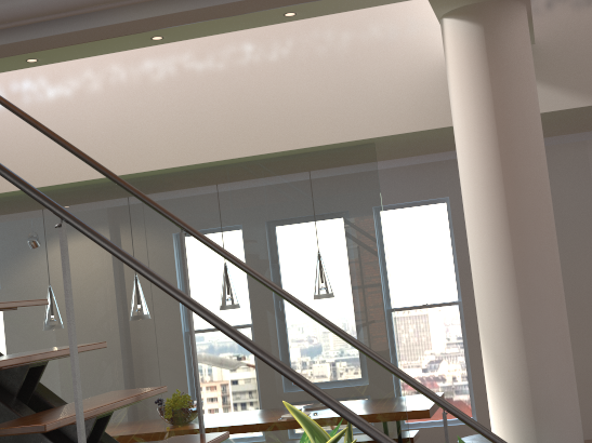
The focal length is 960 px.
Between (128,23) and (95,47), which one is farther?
(95,47)

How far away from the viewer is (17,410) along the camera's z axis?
2.78 m

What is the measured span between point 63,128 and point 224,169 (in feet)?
2.71

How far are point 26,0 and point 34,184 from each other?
281cm

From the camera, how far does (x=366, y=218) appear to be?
14.8 ft

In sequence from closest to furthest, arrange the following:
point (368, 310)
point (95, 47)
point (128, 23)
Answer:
point (128, 23)
point (95, 47)
point (368, 310)

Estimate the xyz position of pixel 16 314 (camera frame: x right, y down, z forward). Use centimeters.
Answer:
(-142, 48, 498)

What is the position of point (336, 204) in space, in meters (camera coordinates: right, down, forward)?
(0.19, -0.08, 4.56)

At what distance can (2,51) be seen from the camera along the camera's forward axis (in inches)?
93.4

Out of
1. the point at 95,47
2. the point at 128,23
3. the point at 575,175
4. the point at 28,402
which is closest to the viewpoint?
the point at 128,23

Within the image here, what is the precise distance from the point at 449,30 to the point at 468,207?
0.66m

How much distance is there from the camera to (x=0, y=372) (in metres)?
2.86

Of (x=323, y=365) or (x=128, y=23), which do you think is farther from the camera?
(x=323, y=365)

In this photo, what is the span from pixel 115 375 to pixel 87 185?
0.96 m

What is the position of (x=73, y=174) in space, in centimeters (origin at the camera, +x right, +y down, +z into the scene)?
(-109, -23, 477)

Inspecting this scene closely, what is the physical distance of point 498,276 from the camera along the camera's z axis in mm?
3402

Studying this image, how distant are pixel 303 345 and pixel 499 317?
1382 millimetres

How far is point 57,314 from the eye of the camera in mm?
4920

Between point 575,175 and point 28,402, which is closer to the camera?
point 28,402

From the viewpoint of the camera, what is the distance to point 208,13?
7.32 ft

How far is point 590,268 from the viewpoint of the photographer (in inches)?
335

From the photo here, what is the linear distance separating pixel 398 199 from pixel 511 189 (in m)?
5.73

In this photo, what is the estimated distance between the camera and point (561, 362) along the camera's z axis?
337 cm
